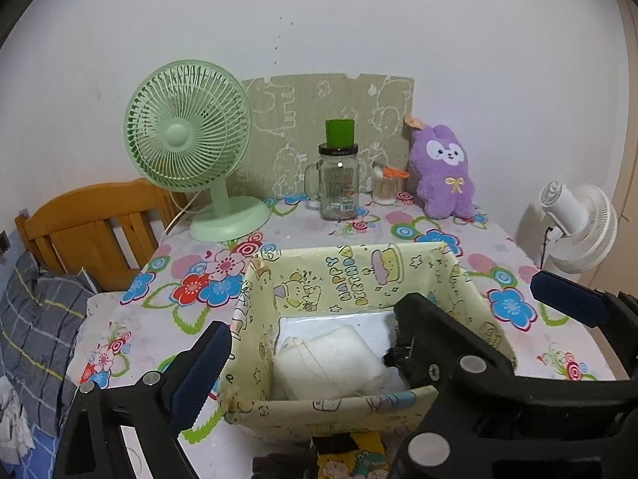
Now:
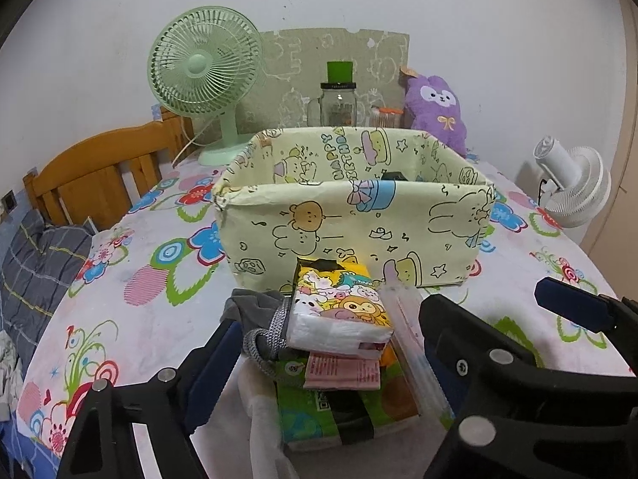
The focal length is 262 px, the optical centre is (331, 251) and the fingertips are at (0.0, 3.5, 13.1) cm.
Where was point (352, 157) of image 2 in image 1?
[360, 278]
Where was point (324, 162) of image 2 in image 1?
[330, 286]
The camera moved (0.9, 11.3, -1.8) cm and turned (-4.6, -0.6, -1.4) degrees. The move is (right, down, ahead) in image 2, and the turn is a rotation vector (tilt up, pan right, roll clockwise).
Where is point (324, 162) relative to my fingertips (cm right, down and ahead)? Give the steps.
In image 1: (330, 286)
Lens distortion: small
With the camera's turn undone = (330, 286) rotated by (4.6, 0.6, 1.4) degrees = (332, 265)
Shift in y = 265 − 162 = 103 px
Pixels from centre = 265 − 251 = 14 px
Depth = (focal length × move down − pixels from centre × move ahead) ÷ shift = (262 × 11.3 − 14 × (-1.8)) ÷ 103 = (2960.6 − (-25.2)) ÷ 103 = 2985.8 ÷ 103 = 29.0 cm
Right of the camera ≈ -0.8 cm
Down from the camera ≈ -10.2 cm
Offset = (right, down, depth) − fingertips = (-0.8, -10.2, 29.0) − (0.0, 3.5, 13.1) = (-0.8, -13.7, 15.9) cm
Would closing now pinch that exact spot? no
